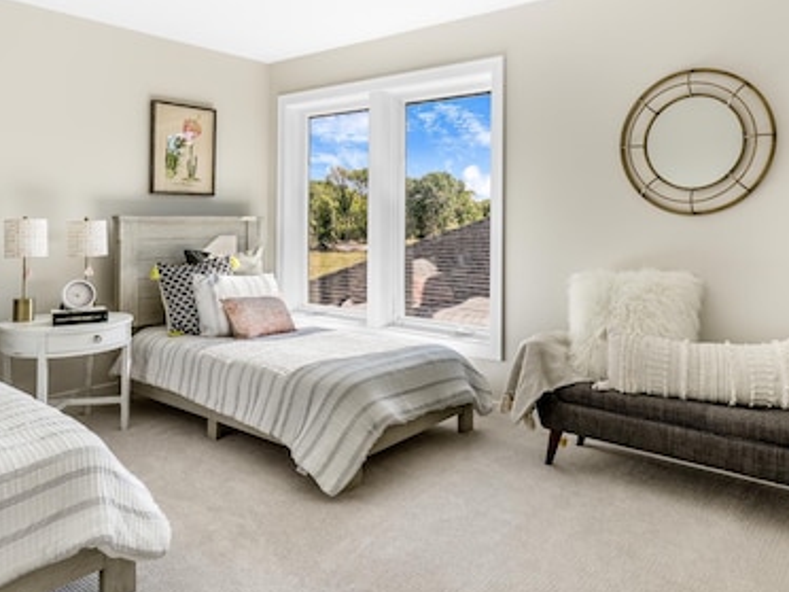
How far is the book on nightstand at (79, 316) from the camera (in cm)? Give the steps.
Opposite edges: (51, 317), (108, 315)
Actual span: about 31.4 cm
Span in the image = sqrt((108 - 51)^2 + (317 - 315)^2) = 57 px
Focal length: about 650 px
Distance = focal length * actual span / span in the image = 650 * 31.4 / 57 = 358.1 cm
